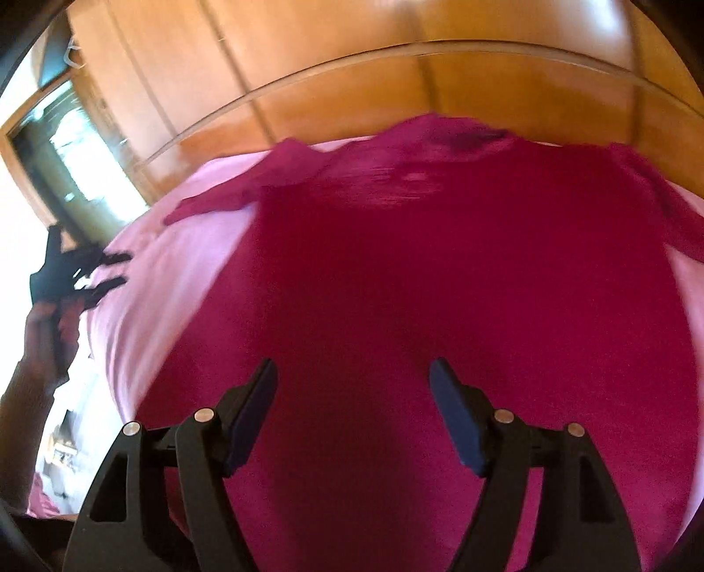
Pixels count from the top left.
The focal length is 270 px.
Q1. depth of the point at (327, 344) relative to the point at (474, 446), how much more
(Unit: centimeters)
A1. 11.0 cm

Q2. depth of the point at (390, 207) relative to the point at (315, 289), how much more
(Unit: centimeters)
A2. 3.4 cm

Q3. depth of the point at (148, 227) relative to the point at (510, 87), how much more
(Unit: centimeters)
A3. 17.8 cm

